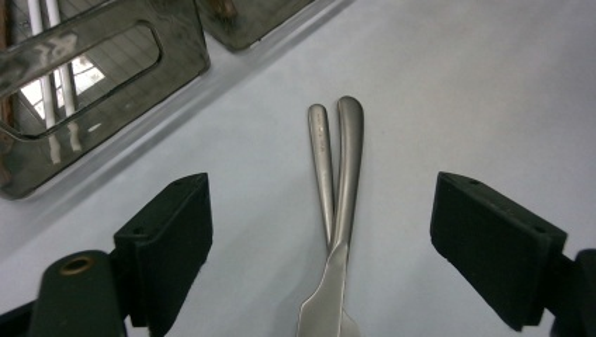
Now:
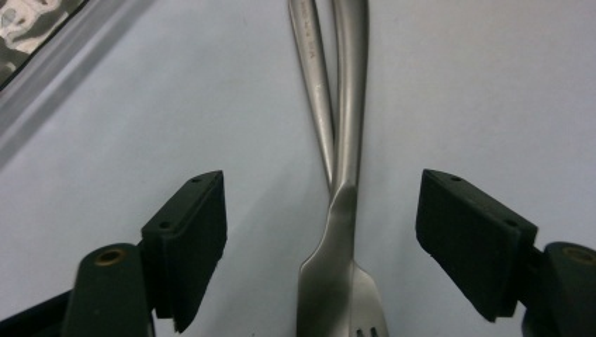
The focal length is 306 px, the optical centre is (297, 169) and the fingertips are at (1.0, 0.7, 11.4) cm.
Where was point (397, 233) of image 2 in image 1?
[379, 290]
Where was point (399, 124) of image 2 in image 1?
[383, 205]
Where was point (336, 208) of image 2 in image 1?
[333, 260]
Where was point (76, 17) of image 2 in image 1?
[136, 121]
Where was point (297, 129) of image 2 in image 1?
[306, 201]
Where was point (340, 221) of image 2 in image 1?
[336, 269]
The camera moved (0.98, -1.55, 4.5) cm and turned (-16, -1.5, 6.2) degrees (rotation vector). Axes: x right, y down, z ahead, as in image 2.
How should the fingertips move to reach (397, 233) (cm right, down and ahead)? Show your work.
Same point in image 1: (379, 290)
Lens distortion: small
Without the rotation = (379, 290) rotated by (16, 1.5, -6.2) degrees = (390, 190)
Shift in y = 190 - 233 = -43 px
Pixels from centre = 190 - 169 = 21 px
Depth = (focal length * move down - pixels from centre * move ahead) / shift = (306 * (-1.55) - 21 * 4.5) / (-43) = (-474.3 - 94.5) / (-43) = -568.8 / (-43) = 13.2 cm
Right of the camera = (x - centre x) * depth / focal length = (397 - 297) * 13.2 / 306 = 4.3 cm
Down from the camera = (y - centre y) * depth / focal length = (233 - 169) * 13.2 / 306 = 2.8 cm
Offset = (right, down, depth) - fingertips = (4.3, 2.8, 13.2) - (1.0, 0.7, 11.4) = (3.3, 2.1, 1.8) cm
Between the fingers? no
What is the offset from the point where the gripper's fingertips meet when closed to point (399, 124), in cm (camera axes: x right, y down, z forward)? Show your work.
Same point in image 1: (383, 205)
Lens distortion: small
Without the rotation = (383, 205) rotated by (16, 1.5, -6.2) degrees = (391, 109)
Shift in y = 109 - 124 = -15 px
Pixels from centre = 109 - 169 = -60 px
Depth = (focal length * move down - pixels from centre * move ahead) / shift = (306 * (-1.55) - (-60) * 4.5) / (-15) = (-474.3 - (-270)) / (-15) = -204.3 / (-15) = 13.6 cm
Right of the camera = (x - centre x) * depth / focal length = (399 - 297) * 13.6 / 306 = 4.5 cm
Down from the camera = (y - centre y) * depth / focal length = (124 - 169) * 13.6 / 306 = -2.0 cm
Offset = (right, down, depth) - fingertips = (4.5, -2.0, 13.6) - (1.0, 0.7, 11.4) = (3.5, -2.7, 2.2) cm
Between the fingers? no
